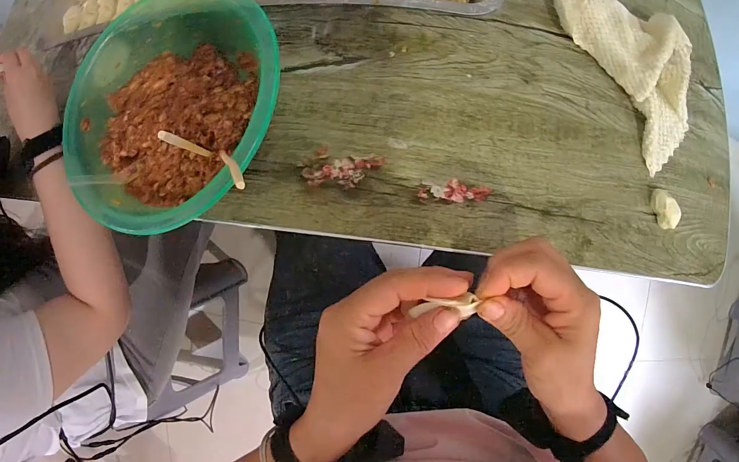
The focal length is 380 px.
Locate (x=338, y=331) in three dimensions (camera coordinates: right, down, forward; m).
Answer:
(-0.018, 0.058, 0.210)

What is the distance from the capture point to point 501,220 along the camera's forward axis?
32.2cm

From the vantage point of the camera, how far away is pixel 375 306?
0.696 feet

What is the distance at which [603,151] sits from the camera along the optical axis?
314 mm

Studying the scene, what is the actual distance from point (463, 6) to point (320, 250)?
370 millimetres

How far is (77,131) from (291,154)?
0.23 meters

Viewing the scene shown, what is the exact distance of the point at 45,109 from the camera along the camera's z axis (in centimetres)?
30.2

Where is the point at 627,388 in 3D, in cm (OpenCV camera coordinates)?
(94.7, 55.9, 104.4)

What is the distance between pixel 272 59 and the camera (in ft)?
0.86

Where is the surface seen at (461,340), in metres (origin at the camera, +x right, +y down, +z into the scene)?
(0.104, 0.123, 0.404)

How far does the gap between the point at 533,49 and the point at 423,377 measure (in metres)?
0.35

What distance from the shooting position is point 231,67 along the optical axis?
33.0 cm

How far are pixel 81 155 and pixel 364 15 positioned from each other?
1.021 ft

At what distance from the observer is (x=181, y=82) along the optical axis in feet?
1.02

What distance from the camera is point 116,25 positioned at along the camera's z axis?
0.28 m

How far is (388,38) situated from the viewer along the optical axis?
32.8 cm
